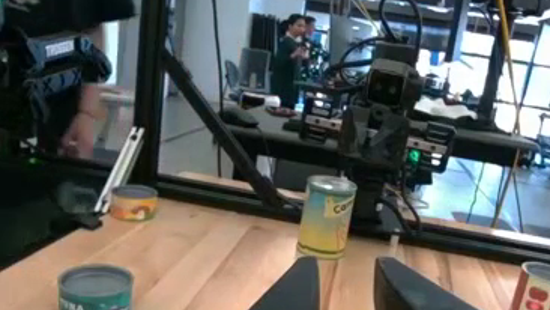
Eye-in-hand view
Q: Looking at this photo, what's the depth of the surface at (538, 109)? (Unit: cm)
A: 490.0 cm or so.
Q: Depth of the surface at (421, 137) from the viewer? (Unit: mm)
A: It's roughly 585 mm from the lens.
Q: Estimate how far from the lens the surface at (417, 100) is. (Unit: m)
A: Approximately 0.581 m.
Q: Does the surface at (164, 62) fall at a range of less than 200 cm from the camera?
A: yep
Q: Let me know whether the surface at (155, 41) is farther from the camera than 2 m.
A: nope
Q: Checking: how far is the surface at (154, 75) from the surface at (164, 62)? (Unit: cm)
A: 2.8 cm
